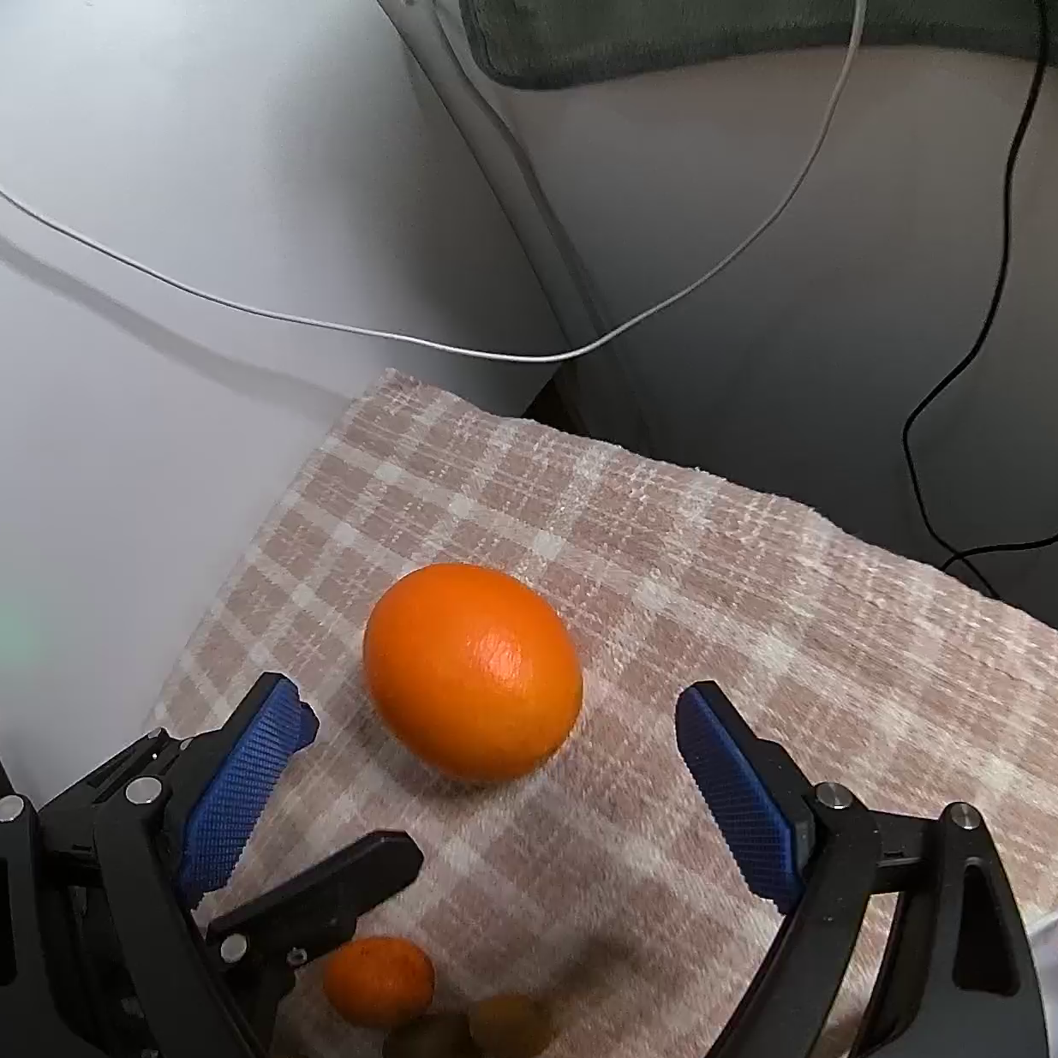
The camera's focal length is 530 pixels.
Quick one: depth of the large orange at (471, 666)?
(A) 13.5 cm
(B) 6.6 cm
A
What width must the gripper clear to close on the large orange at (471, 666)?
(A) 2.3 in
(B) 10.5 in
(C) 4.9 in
A
